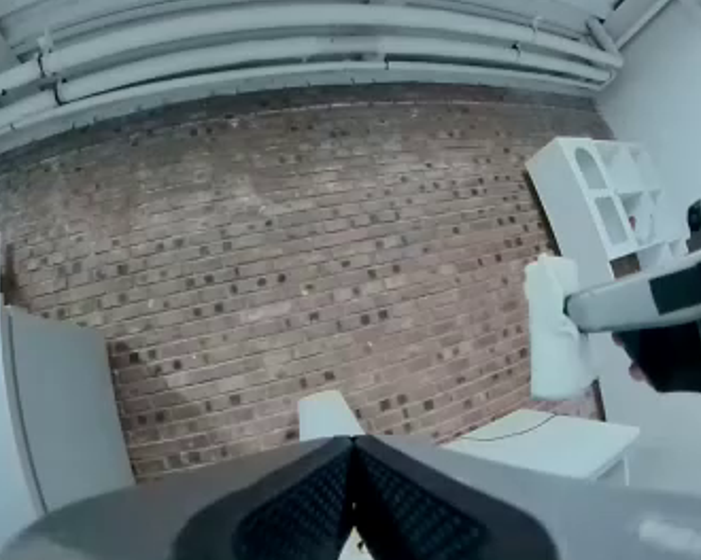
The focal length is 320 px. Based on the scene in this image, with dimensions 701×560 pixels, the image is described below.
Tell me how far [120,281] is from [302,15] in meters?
1.26

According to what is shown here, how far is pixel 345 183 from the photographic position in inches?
52.91

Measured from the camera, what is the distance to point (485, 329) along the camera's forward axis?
1339 mm

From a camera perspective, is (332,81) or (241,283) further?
(332,81)

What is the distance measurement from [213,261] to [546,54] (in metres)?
2.13

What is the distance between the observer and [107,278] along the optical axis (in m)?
1.07

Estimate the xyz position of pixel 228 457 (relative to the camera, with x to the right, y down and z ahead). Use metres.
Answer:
(-0.439, 0.649, 1.037)

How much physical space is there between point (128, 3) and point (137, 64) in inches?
14.44

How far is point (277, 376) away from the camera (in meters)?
1.13

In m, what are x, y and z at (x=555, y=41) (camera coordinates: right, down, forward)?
(1.127, -1.291, 1.329)

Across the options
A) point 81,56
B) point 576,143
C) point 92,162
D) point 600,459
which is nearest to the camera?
point 600,459

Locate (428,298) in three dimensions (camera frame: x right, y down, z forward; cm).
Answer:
(32.3, 7.6, 131.4)

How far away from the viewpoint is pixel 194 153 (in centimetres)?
123.9

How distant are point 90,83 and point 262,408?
57.92 inches

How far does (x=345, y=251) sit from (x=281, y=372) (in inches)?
20.97

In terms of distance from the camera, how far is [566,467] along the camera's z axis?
75.4 centimetres

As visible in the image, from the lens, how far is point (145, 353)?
1.05 meters

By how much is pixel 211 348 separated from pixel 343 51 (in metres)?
1.36

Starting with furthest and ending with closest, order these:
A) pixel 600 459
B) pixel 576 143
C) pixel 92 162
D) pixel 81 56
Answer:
pixel 576 143
pixel 92 162
pixel 81 56
pixel 600 459

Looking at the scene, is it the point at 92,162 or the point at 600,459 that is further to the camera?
the point at 92,162

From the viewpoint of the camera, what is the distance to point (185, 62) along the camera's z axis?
1.05 meters

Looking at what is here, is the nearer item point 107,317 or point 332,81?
point 107,317

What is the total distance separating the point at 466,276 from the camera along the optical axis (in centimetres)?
137.0
